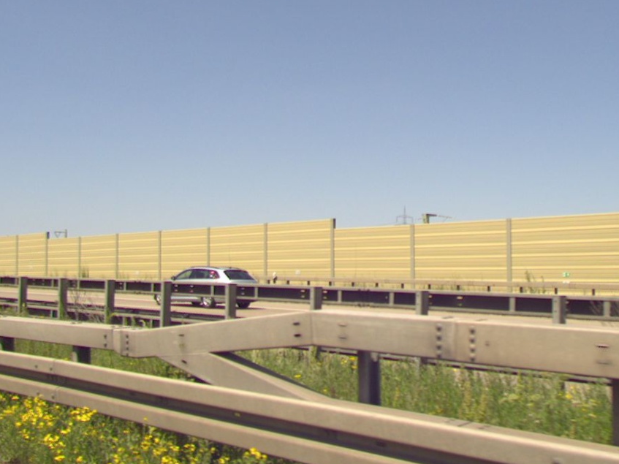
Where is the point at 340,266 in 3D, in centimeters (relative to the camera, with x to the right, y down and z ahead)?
(156, 168, 3646)

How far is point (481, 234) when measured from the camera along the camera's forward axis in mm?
30850

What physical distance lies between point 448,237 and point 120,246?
26492mm

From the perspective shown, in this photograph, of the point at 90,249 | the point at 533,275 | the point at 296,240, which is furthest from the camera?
the point at 90,249

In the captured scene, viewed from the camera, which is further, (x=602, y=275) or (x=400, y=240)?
(x=400, y=240)

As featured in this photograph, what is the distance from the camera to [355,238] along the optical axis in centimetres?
3583

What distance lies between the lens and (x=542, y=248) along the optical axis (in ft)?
94.5

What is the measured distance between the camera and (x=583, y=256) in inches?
1088

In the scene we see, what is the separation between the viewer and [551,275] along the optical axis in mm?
28518

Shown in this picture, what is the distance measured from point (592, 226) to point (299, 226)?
15.9 m

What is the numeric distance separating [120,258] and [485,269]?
28314 millimetres

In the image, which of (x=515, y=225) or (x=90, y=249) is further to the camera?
(x=90, y=249)

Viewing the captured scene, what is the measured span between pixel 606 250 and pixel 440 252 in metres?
7.55

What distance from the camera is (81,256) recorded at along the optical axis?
5406cm

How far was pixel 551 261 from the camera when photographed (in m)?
28.6

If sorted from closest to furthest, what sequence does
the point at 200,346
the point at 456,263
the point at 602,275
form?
the point at 200,346 < the point at 602,275 < the point at 456,263

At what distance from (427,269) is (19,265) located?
1577 inches

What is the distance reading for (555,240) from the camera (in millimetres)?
28484

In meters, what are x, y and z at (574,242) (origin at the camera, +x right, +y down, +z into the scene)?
(10.32, 0.42, 27.92)

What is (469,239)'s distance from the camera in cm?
3124

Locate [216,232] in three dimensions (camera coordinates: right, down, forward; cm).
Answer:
(-541, 6, 4327)

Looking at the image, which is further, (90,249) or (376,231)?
(90,249)

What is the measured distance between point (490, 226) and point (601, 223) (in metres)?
4.84
